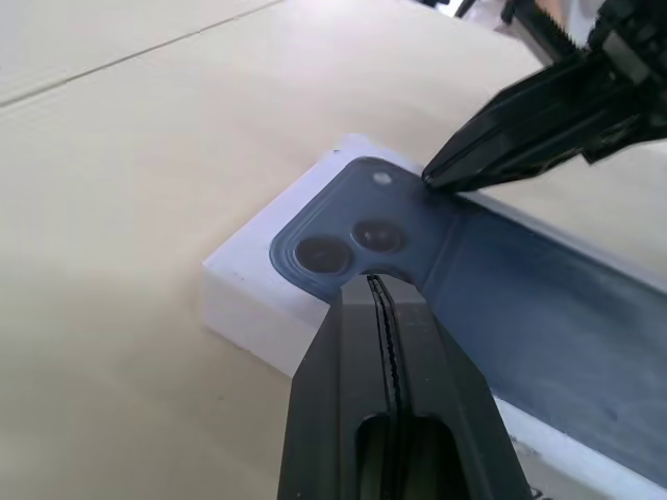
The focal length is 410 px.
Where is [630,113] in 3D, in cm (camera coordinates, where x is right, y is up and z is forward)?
(9.5, 4.5, 13.1)

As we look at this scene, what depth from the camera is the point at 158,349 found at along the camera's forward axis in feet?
0.38

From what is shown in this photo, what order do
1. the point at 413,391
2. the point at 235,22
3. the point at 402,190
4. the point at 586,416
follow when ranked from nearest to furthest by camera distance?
the point at 413,391 < the point at 586,416 < the point at 402,190 < the point at 235,22

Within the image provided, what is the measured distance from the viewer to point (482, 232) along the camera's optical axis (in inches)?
5.67

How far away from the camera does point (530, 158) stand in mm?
139

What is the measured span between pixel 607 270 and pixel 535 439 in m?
0.08

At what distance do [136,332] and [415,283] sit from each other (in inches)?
3.26

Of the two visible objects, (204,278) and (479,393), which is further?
(204,278)

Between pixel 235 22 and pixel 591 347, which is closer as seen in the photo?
pixel 591 347

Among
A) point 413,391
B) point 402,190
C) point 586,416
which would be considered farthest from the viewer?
point 402,190

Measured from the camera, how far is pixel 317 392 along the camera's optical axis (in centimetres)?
6.4

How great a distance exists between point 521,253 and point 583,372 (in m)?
0.04

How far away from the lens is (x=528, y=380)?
0.343ft

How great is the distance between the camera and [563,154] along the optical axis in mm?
141

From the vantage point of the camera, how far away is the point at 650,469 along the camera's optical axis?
9.2 centimetres

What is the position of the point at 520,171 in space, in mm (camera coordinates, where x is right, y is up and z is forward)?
(65, 29, 145)

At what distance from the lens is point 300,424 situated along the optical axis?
0.06m

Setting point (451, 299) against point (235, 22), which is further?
point (235, 22)

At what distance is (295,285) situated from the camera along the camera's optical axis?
0.363ft

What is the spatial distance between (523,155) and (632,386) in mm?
77

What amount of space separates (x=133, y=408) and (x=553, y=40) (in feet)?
0.61

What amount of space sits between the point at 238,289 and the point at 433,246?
0.06 metres

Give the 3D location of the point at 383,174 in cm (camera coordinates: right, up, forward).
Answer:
(1.8, 2.9, 15.5)
